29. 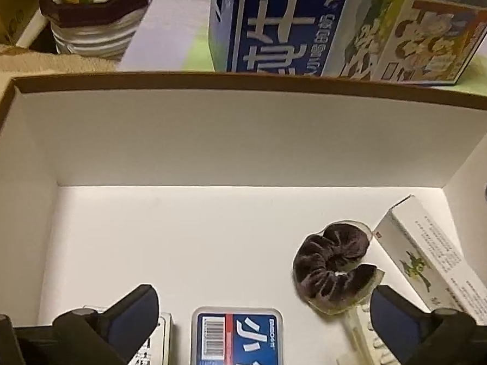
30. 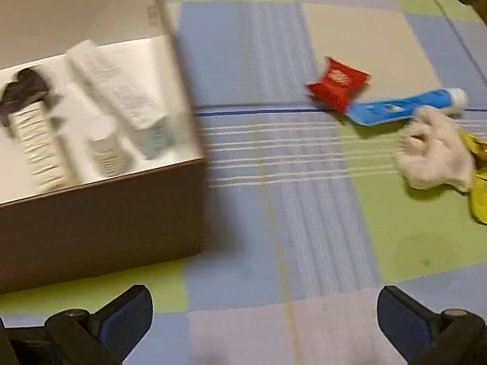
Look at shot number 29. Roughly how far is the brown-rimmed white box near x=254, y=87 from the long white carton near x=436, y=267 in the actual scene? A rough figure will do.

0.17 metres

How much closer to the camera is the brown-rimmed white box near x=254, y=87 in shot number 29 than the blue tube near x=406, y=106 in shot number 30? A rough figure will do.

0.15 metres

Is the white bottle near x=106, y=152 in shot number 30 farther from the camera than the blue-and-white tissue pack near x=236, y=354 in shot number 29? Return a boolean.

true

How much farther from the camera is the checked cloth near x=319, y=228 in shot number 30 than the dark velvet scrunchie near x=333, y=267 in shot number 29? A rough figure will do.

0.05 metres

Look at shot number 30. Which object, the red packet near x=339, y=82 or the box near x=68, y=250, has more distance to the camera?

the red packet

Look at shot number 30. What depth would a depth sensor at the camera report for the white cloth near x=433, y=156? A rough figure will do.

0.31 metres

